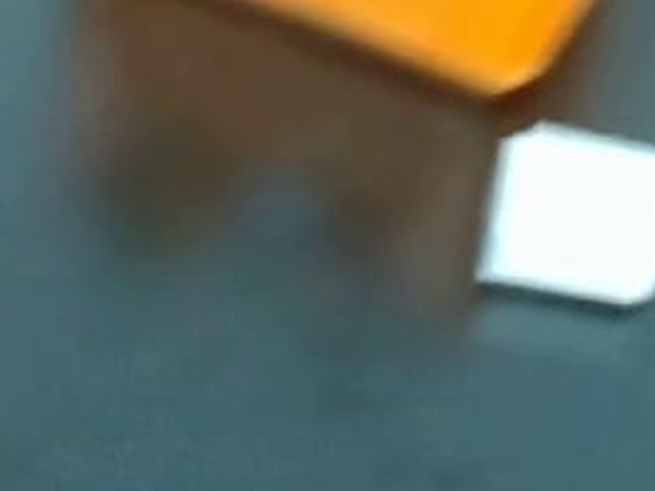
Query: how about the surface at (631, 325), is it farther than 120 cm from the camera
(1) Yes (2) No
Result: (2) No
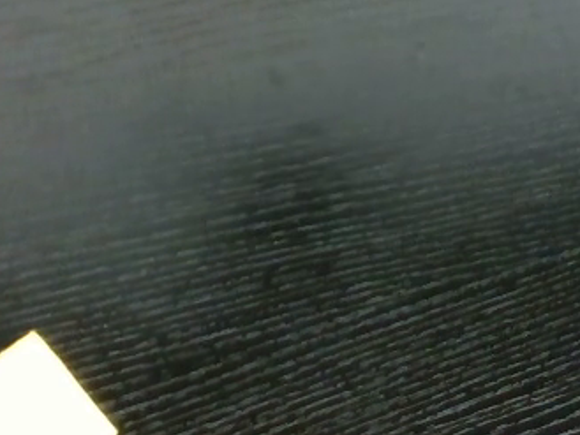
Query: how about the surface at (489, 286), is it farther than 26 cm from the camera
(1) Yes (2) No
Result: (1) Yes
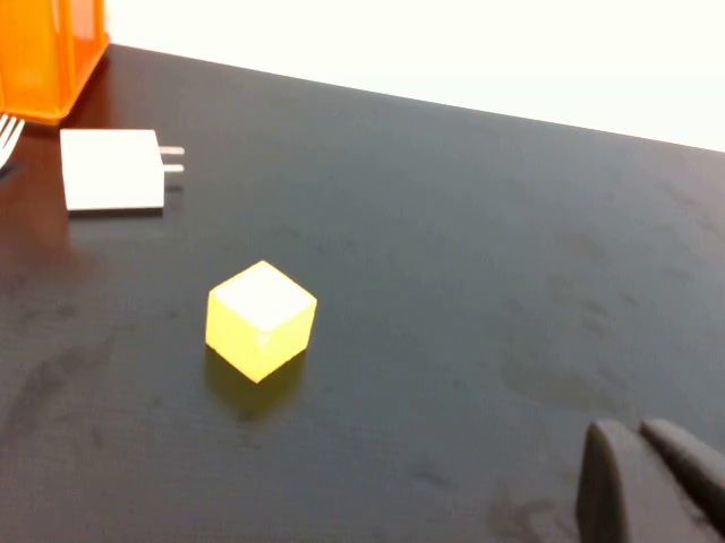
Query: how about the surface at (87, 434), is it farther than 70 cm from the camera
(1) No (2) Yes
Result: (1) No
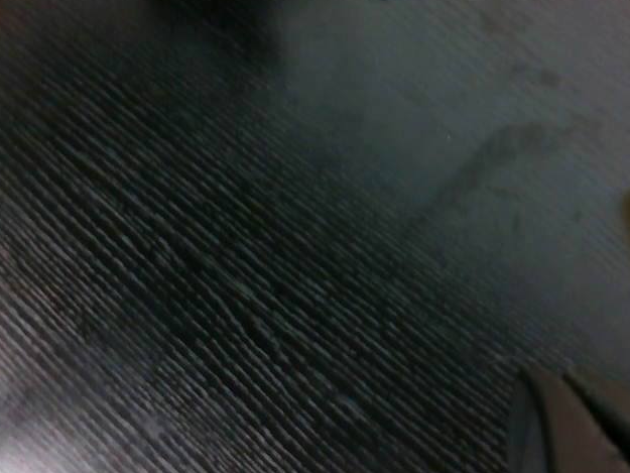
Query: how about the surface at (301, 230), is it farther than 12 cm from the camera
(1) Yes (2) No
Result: (1) Yes
